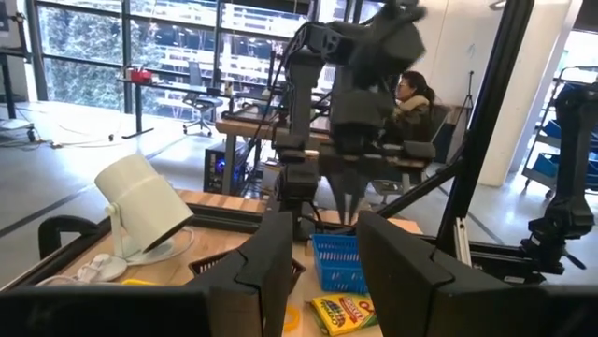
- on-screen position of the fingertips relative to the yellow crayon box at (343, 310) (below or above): above
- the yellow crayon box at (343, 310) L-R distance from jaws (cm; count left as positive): -5.6
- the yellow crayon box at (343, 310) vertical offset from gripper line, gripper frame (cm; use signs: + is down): 31.6
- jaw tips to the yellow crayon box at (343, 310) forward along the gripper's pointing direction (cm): 27.9
